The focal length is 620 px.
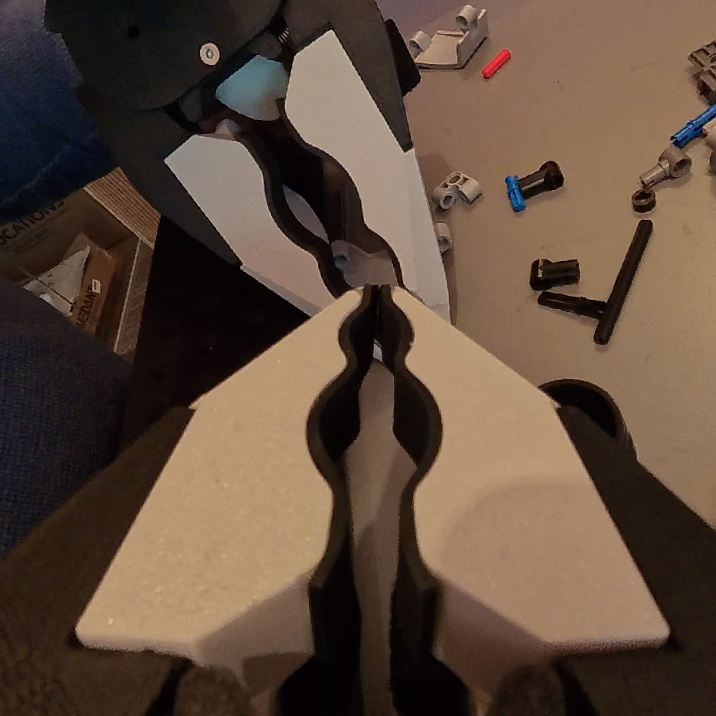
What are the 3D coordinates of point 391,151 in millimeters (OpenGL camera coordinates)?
(10, 62, -188)

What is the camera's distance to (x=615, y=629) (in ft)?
0.211

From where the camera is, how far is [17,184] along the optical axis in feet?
1.083

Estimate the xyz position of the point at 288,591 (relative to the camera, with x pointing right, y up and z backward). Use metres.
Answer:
(-0.008, -0.026, -0.069)

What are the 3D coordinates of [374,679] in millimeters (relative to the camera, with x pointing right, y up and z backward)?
(5, -88, -172)

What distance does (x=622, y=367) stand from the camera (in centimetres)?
18.2

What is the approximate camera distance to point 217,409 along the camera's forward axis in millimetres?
95

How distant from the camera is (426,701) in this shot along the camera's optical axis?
0.161m

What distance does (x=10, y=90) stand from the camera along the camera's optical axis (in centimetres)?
28.7

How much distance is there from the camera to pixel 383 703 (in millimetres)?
167

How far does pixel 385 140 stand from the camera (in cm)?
18.7

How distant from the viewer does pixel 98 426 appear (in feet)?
0.816
